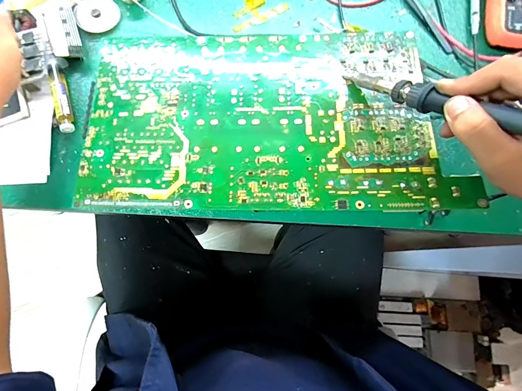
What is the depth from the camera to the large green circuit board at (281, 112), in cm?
29.2
